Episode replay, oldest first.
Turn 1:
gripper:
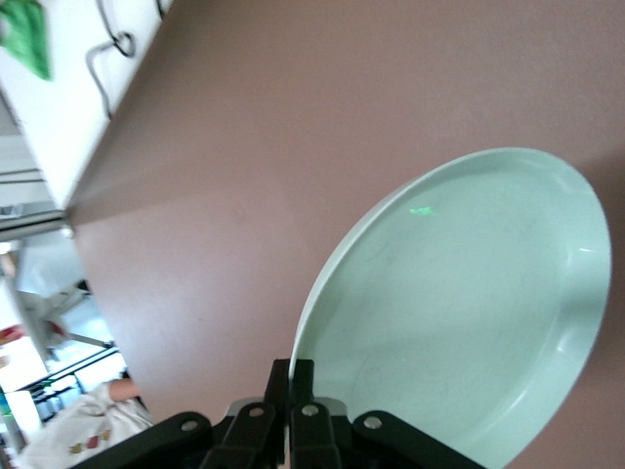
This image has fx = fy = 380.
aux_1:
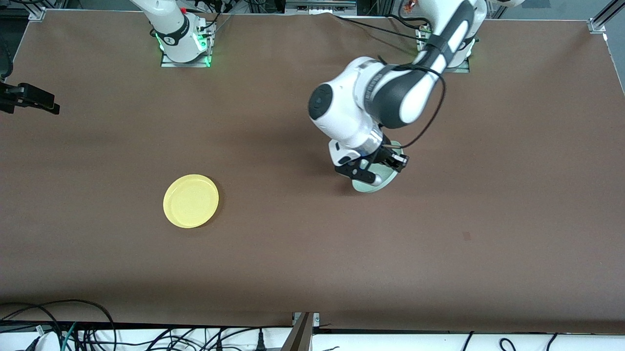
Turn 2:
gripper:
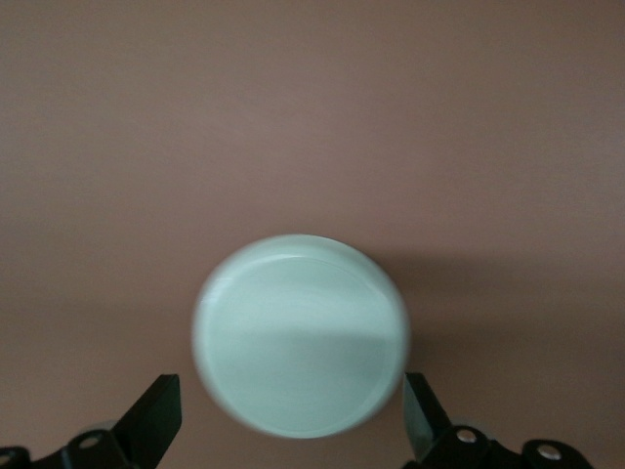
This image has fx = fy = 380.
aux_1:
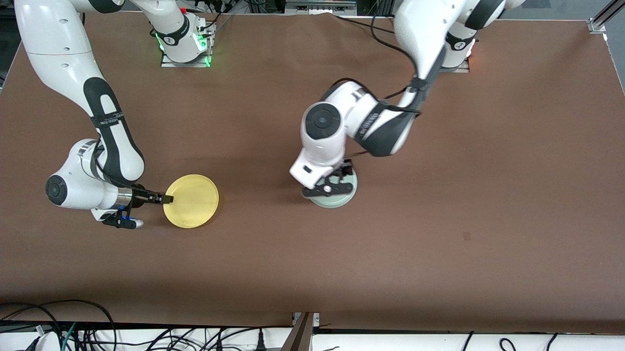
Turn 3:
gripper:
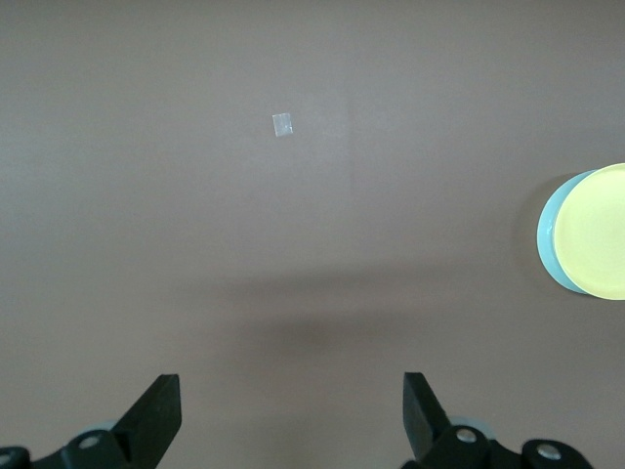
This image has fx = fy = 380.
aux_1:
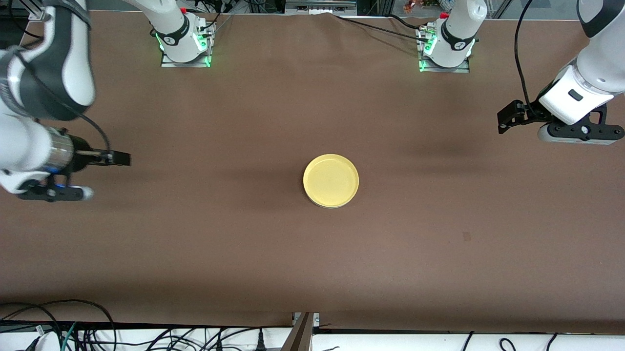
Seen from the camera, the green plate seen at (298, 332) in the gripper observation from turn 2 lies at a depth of 0.311 meters.
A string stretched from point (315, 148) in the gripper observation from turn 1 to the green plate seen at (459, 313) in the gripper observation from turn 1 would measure 0.268 meters.
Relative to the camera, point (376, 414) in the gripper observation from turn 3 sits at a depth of 0.582 meters.
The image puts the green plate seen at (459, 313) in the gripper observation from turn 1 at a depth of 0.186 meters.
